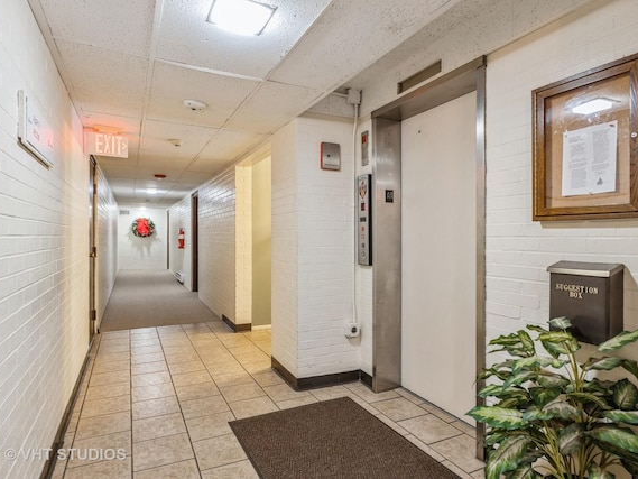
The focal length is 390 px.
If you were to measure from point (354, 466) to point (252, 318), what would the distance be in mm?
3418

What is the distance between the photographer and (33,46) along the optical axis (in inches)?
72.7

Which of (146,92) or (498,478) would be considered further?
(146,92)

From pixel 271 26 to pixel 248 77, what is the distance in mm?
650

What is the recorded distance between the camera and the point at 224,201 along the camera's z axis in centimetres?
602

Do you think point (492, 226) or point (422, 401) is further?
point (422, 401)

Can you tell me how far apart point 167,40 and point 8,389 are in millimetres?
1775

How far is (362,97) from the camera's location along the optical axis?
11.0 feet

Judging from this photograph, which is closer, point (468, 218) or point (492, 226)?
point (492, 226)

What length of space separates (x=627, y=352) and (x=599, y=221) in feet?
1.79

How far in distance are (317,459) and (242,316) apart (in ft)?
10.6

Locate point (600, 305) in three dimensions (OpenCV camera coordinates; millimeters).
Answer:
(1126, 264, 1522)

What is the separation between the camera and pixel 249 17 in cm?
185

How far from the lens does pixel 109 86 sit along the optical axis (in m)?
2.70

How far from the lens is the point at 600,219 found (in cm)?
163

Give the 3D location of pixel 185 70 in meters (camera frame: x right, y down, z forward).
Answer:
(-0.83, -1.06, 2.43)

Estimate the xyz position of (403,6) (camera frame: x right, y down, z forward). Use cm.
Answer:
(40, -110, 181)

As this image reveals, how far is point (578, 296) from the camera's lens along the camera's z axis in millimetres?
1612

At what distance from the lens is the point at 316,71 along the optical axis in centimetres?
246

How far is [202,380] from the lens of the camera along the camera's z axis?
3.52 meters

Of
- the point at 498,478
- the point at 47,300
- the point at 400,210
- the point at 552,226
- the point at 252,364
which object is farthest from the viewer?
the point at 252,364

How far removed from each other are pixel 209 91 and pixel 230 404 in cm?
236

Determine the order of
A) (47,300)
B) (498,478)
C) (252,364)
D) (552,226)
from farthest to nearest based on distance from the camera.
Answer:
(252,364) → (47,300) → (552,226) → (498,478)
